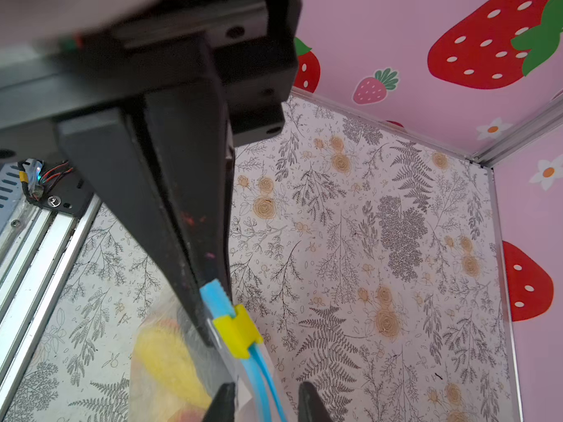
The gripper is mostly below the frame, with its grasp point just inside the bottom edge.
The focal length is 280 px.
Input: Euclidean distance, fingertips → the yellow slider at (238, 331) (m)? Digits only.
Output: 0.026
